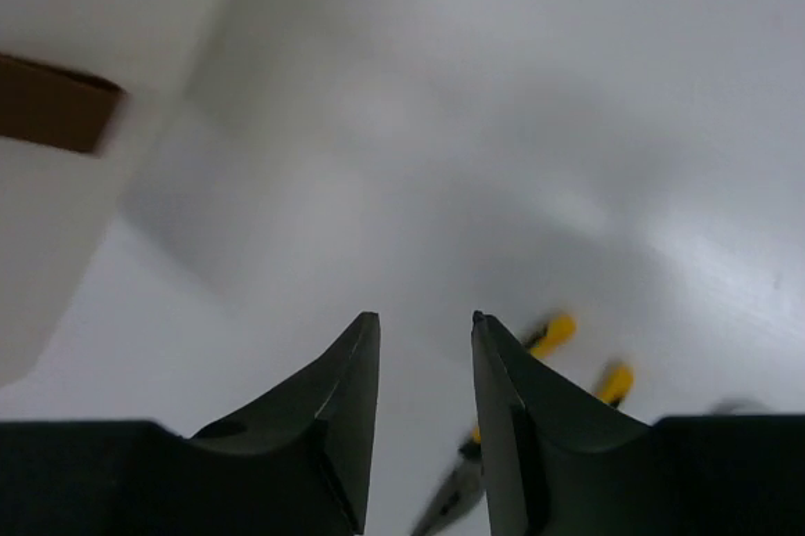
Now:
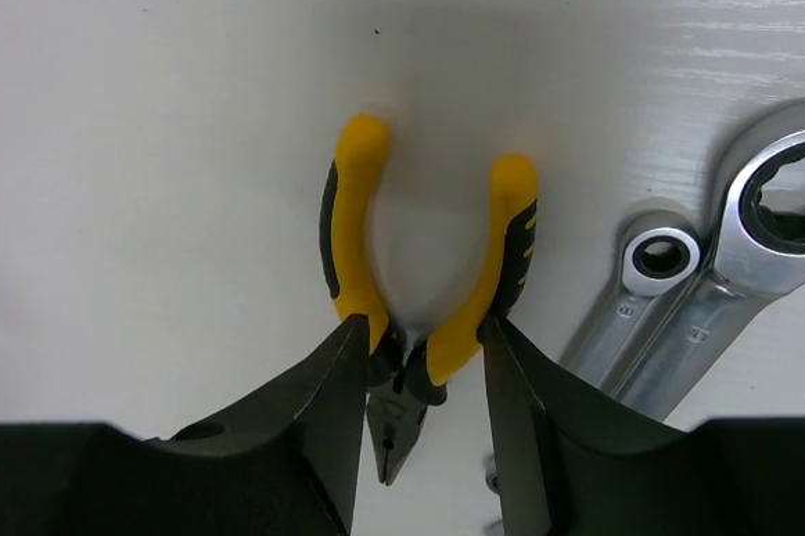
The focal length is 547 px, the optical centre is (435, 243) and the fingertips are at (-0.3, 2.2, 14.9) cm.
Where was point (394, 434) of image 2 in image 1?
[456, 502]
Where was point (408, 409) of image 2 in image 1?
[480, 487]
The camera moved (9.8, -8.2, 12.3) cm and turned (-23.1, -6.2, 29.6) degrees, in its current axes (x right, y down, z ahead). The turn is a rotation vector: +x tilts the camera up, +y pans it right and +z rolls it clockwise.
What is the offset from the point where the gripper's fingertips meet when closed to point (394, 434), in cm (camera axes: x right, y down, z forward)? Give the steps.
Match in image 1: (456, 502)
Lens distortion: small
With the camera's turn undone = (456, 502) rotated by (23.1, 6.2, -29.6) degrees = (573, 221)
Shift in y = 221 - 434 = -213 px
Pixels from centre = 221 - 243 = -22 px
Depth = (focal length * move down - pixels from centre * move ahead) / shift = (547 * (-8.2) - (-22) * 12.3) / (-213) = (-4485.4 - (-270.6)) / (-213) = -4214.8 / (-213) = 19.8 cm
Right of the camera = (x - centre x) * depth / focal length = (394 - 435) * 19.8 / 547 = -1.5 cm
Down from the camera = (y - centre y) * depth / focal length = (434 - 243) * 19.8 / 547 = 6.9 cm
From the fingertips = (right, down, depth) - fingertips = (-1.5, 6.9, 19.8) - (-0.3, 2.2, 14.9) = (-1.2, 4.7, 4.9) cm
Is that point where the fingertips would close? no
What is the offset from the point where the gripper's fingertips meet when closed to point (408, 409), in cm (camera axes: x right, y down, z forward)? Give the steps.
Match in image 1: (480, 487)
Lens distortion: small
With the camera's turn undone = (480, 487) rotated by (23.1, 6.2, -29.6) degrees = (588, 199)
Shift in y = 199 - 409 = -210 px
Pixels from centre = 199 - 243 = -44 px
Depth = (focal length * move down - pixels from centre * move ahead) / shift = (547 * (-8.2) - (-44) * 12.3) / (-210) = (-4485.4 - (-541.2)) / (-210) = -3944.2 / (-210) = 18.8 cm
Right of the camera = (x - centre x) * depth / focal length = (408 - 435) * 18.8 / 547 = -0.9 cm
Down from the camera = (y - centre y) * depth / focal length = (409 - 243) * 18.8 / 547 = 5.7 cm
From the fingertips = (right, down, depth) - fingertips = (-0.9, 5.7, 18.8) - (-0.3, 2.2, 14.9) = (-0.6, 3.5, 3.9) cm
Is that point where the fingertips would close? no
